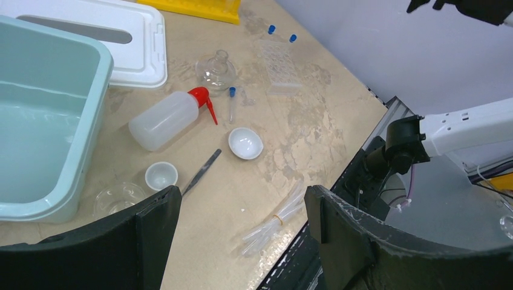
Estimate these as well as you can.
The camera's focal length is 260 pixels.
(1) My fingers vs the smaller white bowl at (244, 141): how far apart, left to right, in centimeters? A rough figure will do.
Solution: left: 2
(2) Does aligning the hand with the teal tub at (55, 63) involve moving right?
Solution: no
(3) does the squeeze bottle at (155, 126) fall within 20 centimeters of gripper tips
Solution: no
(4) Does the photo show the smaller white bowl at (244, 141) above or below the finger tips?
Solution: above
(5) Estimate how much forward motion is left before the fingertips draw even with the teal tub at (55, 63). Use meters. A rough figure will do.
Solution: 0.21
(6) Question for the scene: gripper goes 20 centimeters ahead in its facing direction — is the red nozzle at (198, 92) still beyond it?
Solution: yes
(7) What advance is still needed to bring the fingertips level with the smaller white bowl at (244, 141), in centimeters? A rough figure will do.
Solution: 25
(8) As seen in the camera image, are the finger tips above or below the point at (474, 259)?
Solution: above
